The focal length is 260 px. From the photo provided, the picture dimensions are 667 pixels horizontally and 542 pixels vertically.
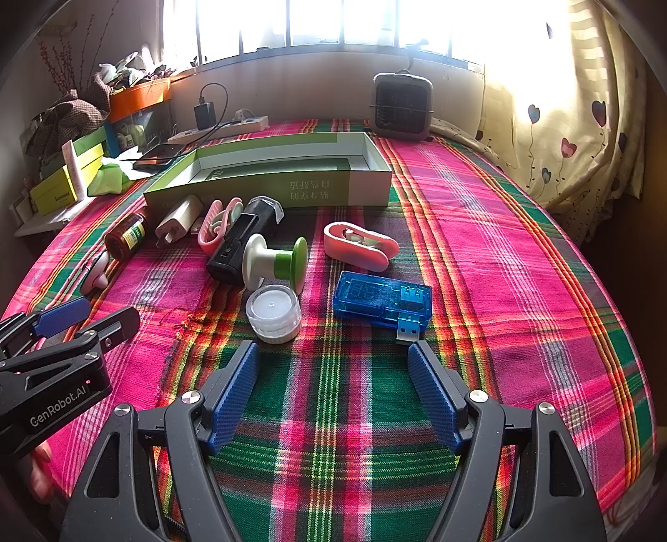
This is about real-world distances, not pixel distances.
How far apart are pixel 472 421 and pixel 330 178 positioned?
0.197 m

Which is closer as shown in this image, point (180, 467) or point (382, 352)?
point (180, 467)

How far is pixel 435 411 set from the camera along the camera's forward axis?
78 millimetres

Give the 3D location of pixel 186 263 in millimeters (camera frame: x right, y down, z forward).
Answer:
(-112, -13, 174)

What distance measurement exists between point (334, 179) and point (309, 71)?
1.767ft

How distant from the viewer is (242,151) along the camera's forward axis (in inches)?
12.10

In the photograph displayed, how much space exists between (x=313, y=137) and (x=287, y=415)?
32.1 cm

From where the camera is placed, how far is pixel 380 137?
0.428 m

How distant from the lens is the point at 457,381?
8.0 centimetres

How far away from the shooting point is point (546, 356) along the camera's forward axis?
111 mm

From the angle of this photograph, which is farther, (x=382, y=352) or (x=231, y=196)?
(x=231, y=196)

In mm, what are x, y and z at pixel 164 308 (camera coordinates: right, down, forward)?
(-110, 19, 142)

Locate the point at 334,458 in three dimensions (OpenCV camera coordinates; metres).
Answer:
(0.001, 0.073, 0.087)

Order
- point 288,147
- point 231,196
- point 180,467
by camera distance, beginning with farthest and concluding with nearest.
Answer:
point 288,147
point 231,196
point 180,467

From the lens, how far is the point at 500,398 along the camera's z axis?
99 millimetres

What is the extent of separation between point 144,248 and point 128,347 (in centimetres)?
11.0

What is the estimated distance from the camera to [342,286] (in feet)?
0.458

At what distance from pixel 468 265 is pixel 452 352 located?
0.252 ft

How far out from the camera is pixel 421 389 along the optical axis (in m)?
0.094

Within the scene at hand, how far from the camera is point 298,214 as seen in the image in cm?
21.6

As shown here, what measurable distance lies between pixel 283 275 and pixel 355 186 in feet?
0.381

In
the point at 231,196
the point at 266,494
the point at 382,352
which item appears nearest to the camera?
the point at 266,494

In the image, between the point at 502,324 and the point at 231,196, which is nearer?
the point at 502,324
